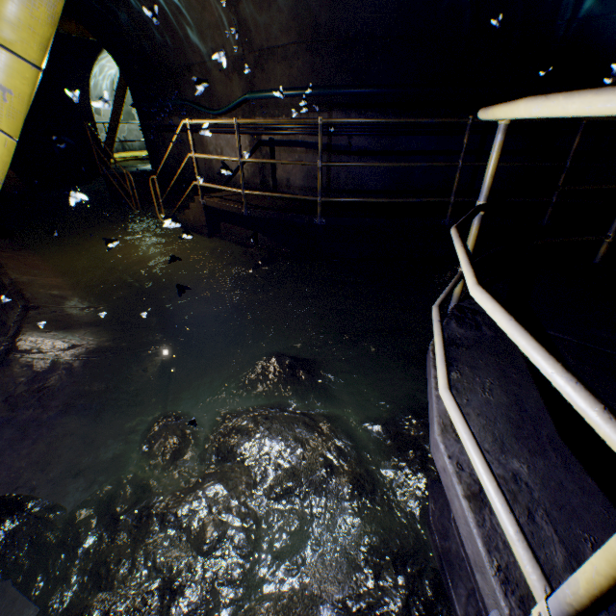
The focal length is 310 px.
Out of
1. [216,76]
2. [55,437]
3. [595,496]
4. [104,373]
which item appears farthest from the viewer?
[216,76]

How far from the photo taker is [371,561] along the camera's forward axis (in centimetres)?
159

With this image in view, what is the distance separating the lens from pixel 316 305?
4.29 meters

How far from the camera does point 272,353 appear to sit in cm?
308

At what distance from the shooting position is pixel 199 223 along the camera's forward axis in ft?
20.1

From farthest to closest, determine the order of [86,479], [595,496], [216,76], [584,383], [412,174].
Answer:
1. [216,76]
2. [412,174]
3. [86,479]
4. [595,496]
5. [584,383]

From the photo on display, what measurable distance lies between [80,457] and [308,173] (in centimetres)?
525

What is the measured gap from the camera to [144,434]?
232 cm

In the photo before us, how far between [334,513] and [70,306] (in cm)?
375

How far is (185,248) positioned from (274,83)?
3426 millimetres

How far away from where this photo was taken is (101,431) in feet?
7.75

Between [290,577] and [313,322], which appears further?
[313,322]

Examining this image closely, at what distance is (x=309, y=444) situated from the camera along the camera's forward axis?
206 centimetres

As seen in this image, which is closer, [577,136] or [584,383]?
[584,383]

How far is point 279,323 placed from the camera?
12.8 ft

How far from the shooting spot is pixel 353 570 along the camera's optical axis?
5.11ft

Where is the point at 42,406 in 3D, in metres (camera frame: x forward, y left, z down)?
(2.42, 2.08, 0.78)

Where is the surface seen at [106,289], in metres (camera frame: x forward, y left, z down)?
(4.41, 2.88, -0.27)

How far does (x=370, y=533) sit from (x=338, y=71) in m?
5.73

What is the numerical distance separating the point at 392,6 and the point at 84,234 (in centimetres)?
736

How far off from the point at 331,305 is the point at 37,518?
133 inches

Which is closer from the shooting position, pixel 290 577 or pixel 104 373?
pixel 290 577

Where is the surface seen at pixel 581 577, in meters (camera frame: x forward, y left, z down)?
(0.58, -0.51, 0.50)
